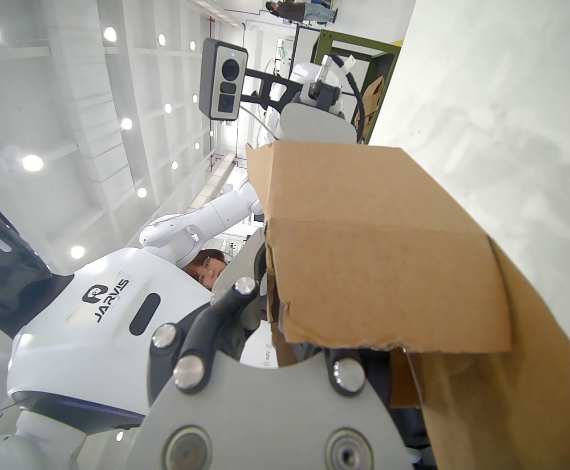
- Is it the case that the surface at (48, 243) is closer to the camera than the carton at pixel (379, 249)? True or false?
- false
